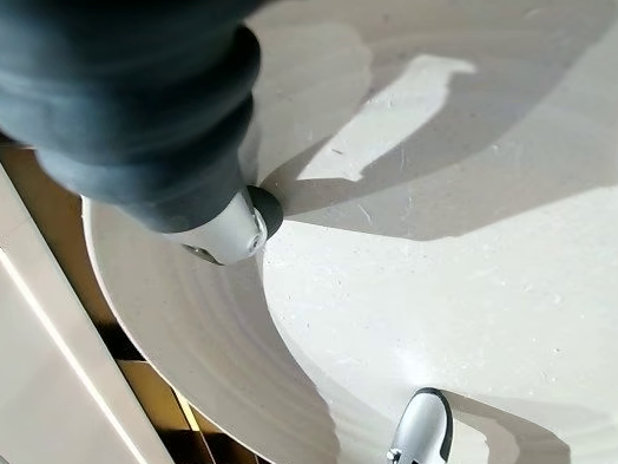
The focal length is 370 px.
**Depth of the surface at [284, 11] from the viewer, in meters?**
0.072 m

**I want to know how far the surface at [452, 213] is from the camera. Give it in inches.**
4.2 in

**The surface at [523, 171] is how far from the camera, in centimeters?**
9.6 cm

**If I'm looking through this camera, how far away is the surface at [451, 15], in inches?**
2.9 in

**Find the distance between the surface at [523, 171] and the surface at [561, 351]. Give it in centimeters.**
6.2 cm

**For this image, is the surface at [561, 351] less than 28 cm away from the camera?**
yes

